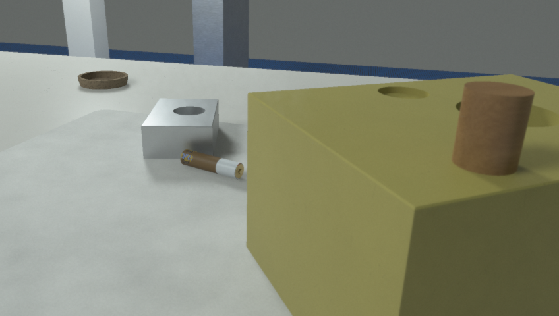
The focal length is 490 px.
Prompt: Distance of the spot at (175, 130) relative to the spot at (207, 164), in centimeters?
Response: 3.7 cm.

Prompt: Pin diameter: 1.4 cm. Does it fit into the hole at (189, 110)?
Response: Yes.

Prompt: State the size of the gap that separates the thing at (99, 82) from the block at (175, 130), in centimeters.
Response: 14.5 cm.

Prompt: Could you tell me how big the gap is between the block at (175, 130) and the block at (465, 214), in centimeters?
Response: 11.5 cm.

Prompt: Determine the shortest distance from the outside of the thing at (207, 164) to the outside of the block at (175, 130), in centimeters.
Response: 0.5 cm.

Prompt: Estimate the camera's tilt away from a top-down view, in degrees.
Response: 69 deg.

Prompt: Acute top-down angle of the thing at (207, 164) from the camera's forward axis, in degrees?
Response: 61 deg.

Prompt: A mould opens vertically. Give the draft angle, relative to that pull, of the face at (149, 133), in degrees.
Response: 0 deg.

